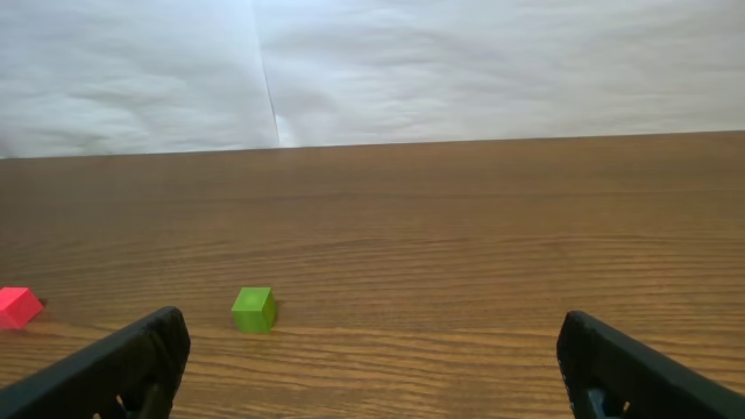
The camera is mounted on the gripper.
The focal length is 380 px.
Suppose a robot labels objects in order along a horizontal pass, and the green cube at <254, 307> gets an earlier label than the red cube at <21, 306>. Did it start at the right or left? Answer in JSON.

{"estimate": "right"}

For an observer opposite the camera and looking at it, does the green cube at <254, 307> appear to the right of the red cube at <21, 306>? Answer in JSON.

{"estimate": "no"}

